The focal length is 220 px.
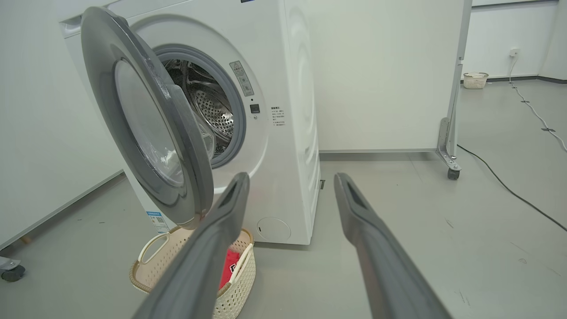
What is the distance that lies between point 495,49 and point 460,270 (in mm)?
3341

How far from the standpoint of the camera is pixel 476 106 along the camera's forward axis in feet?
5.925

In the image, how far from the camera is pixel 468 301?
502 mm

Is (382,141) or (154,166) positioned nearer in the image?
(154,166)

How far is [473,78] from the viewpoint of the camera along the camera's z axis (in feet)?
7.724

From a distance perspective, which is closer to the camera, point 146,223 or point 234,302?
point 234,302

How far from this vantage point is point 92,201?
1.312m

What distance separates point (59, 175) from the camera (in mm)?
1084

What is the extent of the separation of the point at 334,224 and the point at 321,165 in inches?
20.67

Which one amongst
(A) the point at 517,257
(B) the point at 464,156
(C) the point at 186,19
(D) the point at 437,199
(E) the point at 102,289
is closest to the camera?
(C) the point at 186,19

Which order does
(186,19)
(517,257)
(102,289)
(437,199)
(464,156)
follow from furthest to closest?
1. (464,156)
2. (437,199)
3. (102,289)
4. (517,257)
5. (186,19)

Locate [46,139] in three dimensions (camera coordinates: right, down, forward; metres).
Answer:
(-1.189, -0.192, 1.035)

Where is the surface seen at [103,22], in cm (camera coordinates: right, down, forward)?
(-28.9, -25.1, 33.2)

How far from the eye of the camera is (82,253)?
87.9cm

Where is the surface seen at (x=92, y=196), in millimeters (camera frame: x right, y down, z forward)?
(-1237, 125, 1371)

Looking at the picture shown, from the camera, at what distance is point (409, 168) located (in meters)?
1.100

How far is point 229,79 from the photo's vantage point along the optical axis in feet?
1.711

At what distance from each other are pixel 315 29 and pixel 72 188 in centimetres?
149.9

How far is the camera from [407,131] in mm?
1058

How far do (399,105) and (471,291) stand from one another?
2.615 ft

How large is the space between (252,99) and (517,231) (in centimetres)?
90.3

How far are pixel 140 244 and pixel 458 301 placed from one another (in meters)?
1.090

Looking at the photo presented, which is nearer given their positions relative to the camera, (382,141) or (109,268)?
(109,268)
